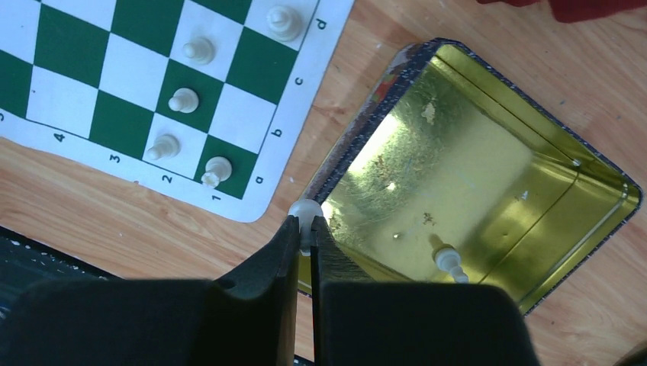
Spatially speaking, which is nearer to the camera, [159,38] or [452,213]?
[159,38]

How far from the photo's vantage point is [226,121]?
0.22 m

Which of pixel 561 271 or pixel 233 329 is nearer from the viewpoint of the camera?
pixel 233 329

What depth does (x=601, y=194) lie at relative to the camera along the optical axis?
0.22 m

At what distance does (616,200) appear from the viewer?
0.21m

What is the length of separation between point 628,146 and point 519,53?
0.385 feet

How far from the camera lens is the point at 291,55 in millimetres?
209

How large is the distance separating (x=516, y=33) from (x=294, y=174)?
175 millimetres

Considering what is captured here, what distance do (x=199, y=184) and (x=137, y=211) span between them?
5.4 cm

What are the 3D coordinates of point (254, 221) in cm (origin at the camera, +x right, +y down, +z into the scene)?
(-5.0, 3.1, 25.1)

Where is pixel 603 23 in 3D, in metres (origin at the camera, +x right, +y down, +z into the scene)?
(0.184, -0.103, 0.212)

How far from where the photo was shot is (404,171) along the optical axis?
23.7 cm

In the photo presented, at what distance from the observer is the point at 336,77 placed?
21.7cm

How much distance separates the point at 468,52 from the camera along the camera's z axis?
0.532 feet

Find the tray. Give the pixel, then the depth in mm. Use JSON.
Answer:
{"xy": [465, 164], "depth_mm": 238}

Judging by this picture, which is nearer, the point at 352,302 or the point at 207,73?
the point at 352,302

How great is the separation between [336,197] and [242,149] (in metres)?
0.07

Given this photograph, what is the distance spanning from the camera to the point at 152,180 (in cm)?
23.5
